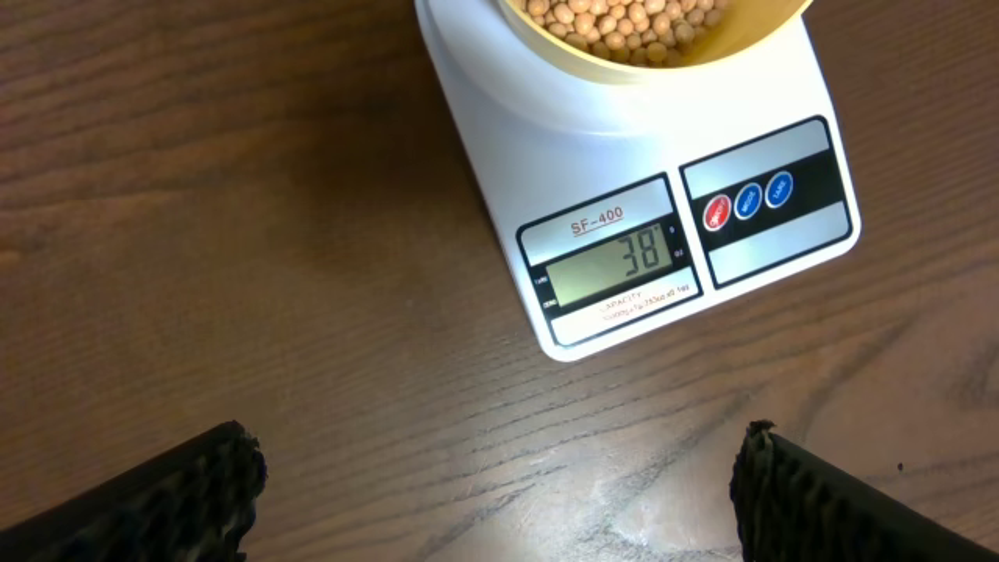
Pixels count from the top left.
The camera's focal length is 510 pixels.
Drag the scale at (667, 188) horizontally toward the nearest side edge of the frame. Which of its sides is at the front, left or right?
right
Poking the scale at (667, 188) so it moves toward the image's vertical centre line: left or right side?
right
